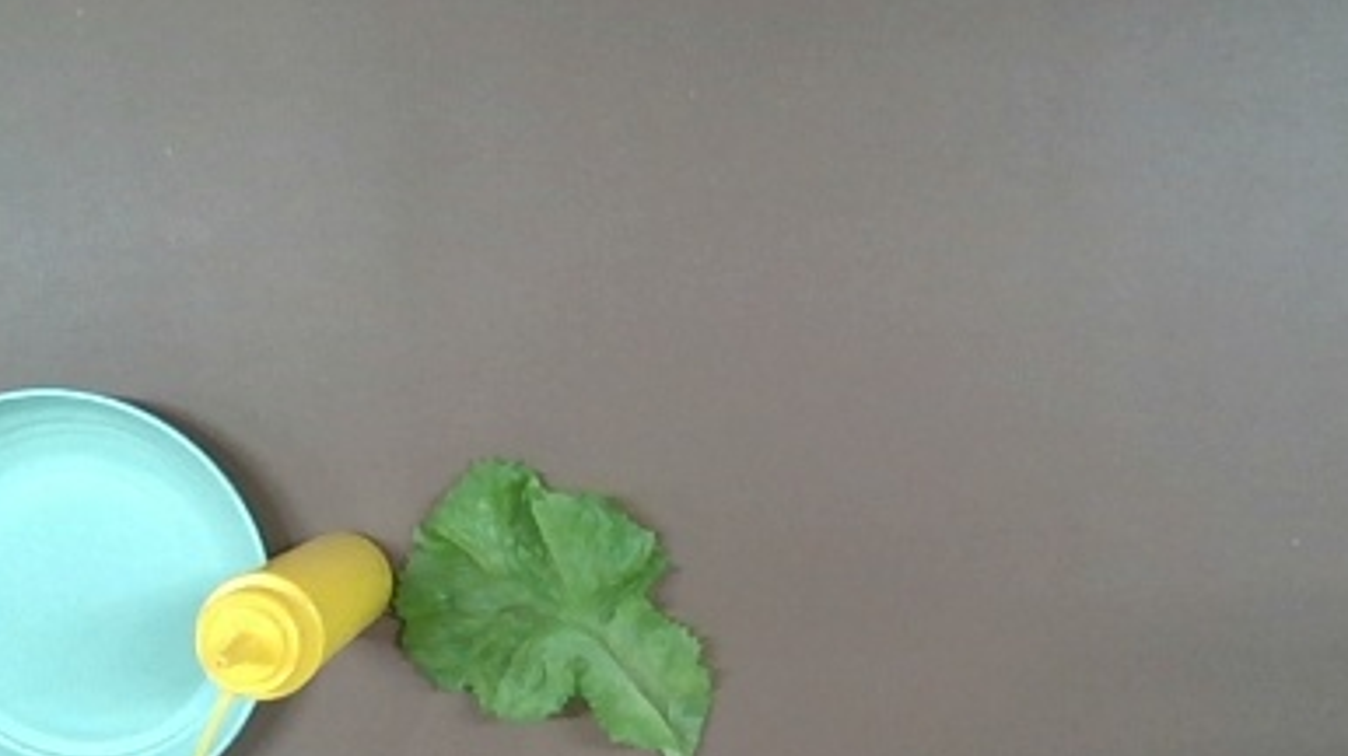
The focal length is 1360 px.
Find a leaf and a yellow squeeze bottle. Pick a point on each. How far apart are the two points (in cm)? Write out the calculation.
Leaf: at (523, 593), depth ~ 62.5 cm
Yellow squeeze bottle: at (274, 621), depth ~ 48.5 cm
Offset in the image plane ~ 7.7 cm
Depth offset = 62.5 - 48.5 = 14.0 cm
Straight-line distance = sqrt(offset in the image plane**2 + depth offset**2) = sqrt(7.7**2 + 14.0**2) = 16.0 cm
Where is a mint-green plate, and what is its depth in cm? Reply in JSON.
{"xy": [43, 544], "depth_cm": 63.1}
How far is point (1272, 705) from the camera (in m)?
0.630
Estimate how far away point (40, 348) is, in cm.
62.5
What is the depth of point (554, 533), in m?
0.615
